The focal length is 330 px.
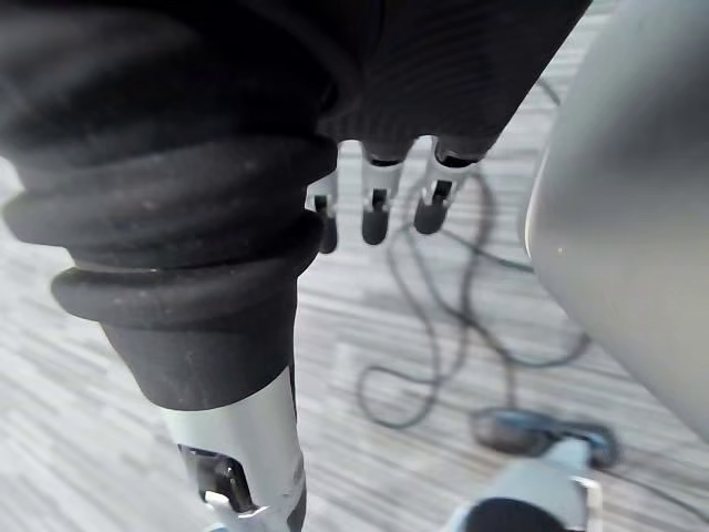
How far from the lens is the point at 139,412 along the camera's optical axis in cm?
91.9

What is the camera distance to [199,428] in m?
0.070

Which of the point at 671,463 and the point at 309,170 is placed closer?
the point at 309,170

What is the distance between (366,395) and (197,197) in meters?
0.656

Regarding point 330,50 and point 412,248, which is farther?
point 412,248

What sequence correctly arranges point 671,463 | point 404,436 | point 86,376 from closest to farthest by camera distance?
point 671,463 → point 404,436 → point 86,376

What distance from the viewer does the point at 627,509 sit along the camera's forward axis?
0.467 meters

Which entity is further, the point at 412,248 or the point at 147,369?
the point at 412,248

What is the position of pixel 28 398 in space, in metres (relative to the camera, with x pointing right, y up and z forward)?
(-1.124, -0.424, 1.166)

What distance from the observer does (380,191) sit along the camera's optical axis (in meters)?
0.159

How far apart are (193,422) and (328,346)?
63.5 cm

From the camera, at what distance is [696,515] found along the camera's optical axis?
433 millimetres

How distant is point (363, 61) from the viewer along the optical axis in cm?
6.0

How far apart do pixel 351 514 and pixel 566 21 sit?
77.6cm

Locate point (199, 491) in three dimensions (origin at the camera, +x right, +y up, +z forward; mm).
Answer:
(-35, -50, 79)

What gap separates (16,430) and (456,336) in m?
1.591

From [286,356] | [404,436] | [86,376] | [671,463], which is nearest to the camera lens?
[286,356]

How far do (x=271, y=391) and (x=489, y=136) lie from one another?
0.099m

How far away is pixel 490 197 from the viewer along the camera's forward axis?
0.579 meters

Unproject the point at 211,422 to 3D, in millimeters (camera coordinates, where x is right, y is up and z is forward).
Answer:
(-28, -30, 69)

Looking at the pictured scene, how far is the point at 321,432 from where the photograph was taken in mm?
689

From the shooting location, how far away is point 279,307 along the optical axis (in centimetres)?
6.7

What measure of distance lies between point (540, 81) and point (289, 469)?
69.0 cm
